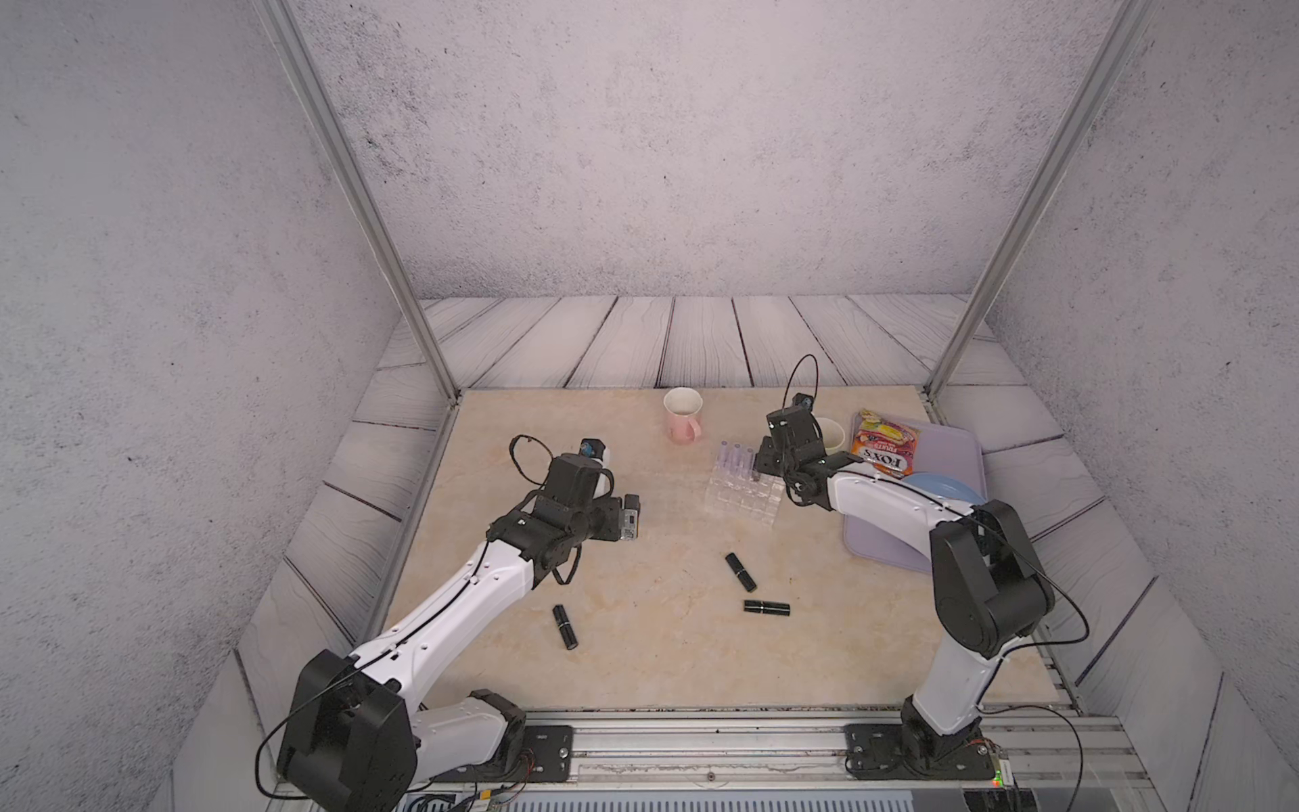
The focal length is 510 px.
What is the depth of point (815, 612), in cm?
88.9
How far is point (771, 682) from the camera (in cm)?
82.0
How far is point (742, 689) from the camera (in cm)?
81.3
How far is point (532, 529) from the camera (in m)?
0.587
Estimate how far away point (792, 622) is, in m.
0.880
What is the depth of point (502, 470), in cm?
109.3
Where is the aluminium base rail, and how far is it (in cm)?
(771, 750), 75.8 cm
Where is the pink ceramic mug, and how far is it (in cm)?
(684, 404), 108.6 cm
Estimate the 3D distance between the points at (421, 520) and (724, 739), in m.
0.688
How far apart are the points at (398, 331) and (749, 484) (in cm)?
78.5
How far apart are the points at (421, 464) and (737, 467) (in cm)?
70.3
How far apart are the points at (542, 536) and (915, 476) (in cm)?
79.5
